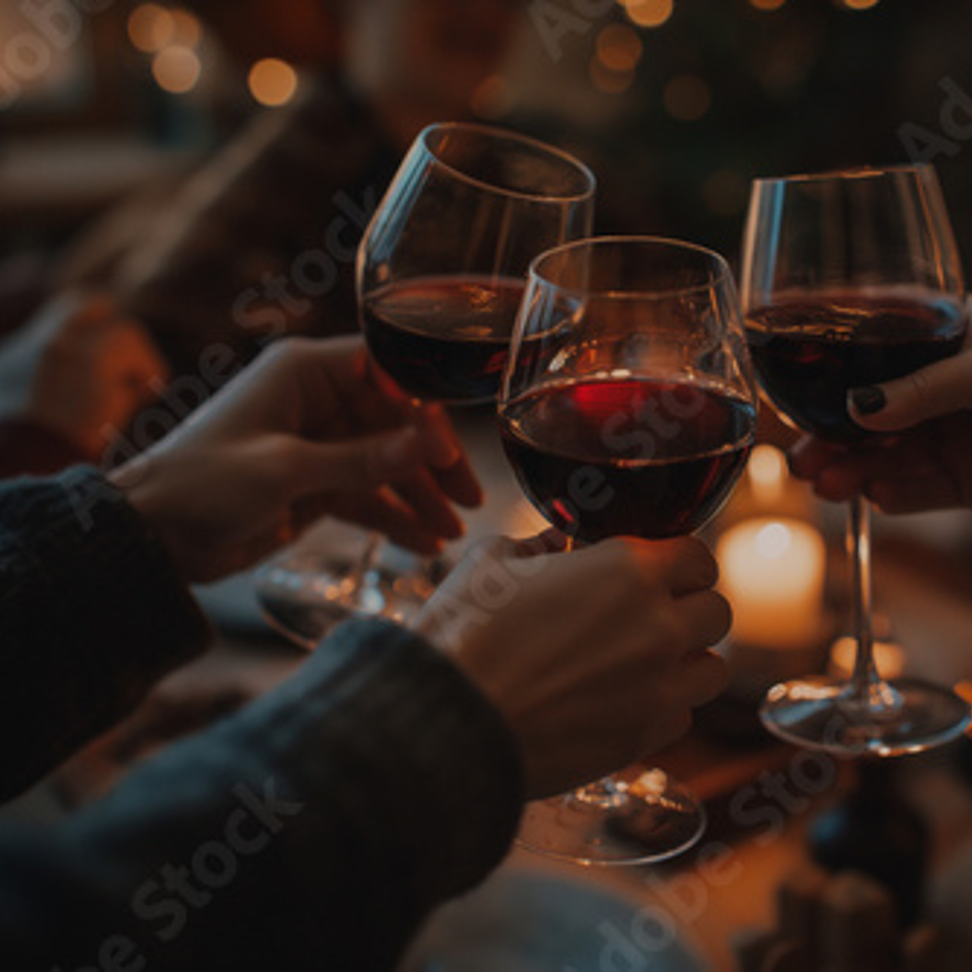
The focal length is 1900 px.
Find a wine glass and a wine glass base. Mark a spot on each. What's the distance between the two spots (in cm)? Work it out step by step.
Wine glass: pixel (627, 458), depth: about 60.8 cm
Wine glass base: pixel (862, 717), depth: about 70.5 cm
Gap in the image plane: about 12.9 cm
Depth gap = 70.5 - 60.8 = 9.7 cm
Total distance = sqrt(gap in the image plane^2 + depth gap^2) = sqrt(12.9^2 + 9.7^2) = 16.1 cm
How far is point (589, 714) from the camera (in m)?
0.584
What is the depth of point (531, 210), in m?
0.686
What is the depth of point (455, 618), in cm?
58.3
